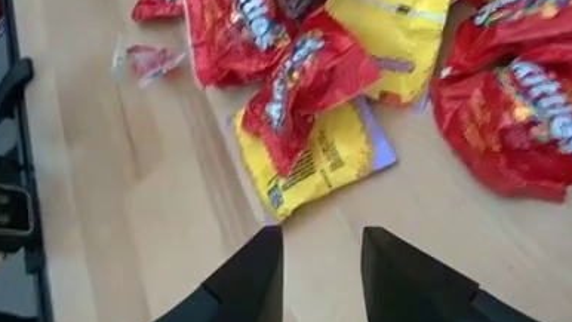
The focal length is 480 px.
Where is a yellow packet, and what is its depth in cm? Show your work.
Location: (390, 0)
Opposite edges: (328, 2), (440, 36)
Apparent span = sqrt((440 - 328)**2 + (36 - 2)**2) = 117 px
Actual span ~ 6.1 cm
Distance from the camera = focal length * actual span / apparent span = 480 * 6.1 / 117 = 25.0 cm
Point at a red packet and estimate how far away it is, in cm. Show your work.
Location: (325, 73)
Opposite edges: (259, 137), (353, 36)
Apparent span = sqrt((353 - 259)**2 + (137 - 36)**2) = 138 px
Actual span ~ 7.2 cm
Distance from the camera = focal length * actual span / apparent span = 480 * 7.2 / 138 = 25.0 cm
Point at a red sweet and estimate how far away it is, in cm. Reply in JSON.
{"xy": [239, 28], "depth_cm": 27.2}
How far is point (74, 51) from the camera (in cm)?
42.7
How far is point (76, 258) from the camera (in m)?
0.35
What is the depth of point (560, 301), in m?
0.18
